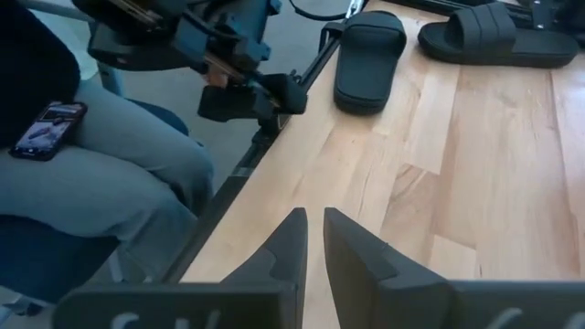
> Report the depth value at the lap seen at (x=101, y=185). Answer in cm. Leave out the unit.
54.9
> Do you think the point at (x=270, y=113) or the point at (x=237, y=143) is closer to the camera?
point at (x=270, y=113)
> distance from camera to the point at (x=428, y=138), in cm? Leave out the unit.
37.2
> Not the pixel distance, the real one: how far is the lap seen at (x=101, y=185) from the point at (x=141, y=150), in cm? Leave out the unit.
10.2
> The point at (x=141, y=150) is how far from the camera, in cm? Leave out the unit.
60.9
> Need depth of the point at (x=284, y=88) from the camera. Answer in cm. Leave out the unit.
31.9
